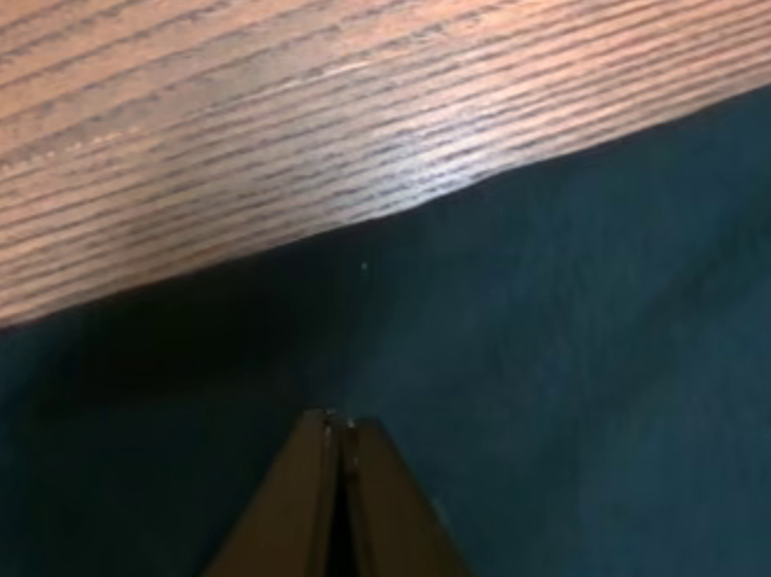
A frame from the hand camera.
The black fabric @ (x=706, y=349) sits 9.8 cm from the gripper's fingertips.
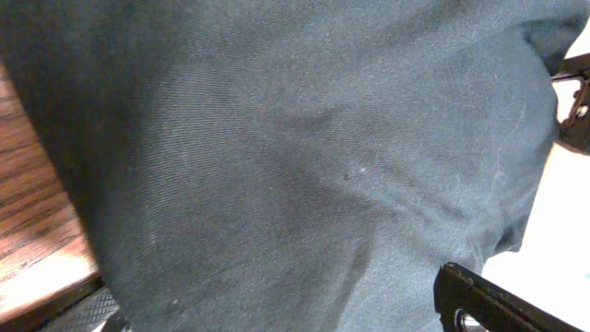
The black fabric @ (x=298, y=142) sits 5.0 cm from the gripper's fingertips.
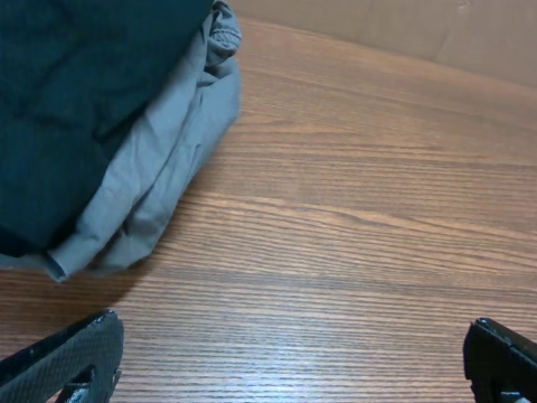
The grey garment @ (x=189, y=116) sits 15.8 cm from the gripper's fingertips.
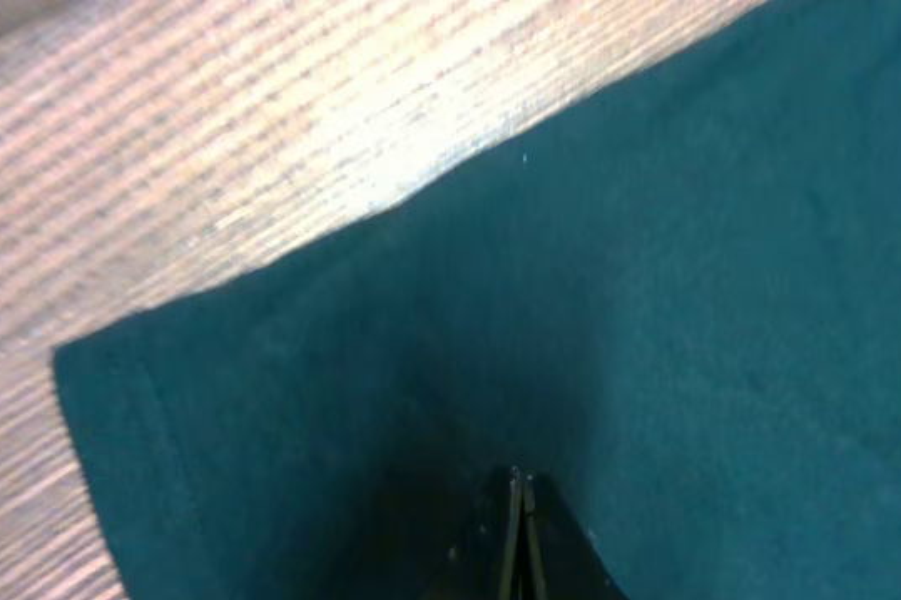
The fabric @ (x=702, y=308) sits 7.3 cm from the gripper's fingertips.
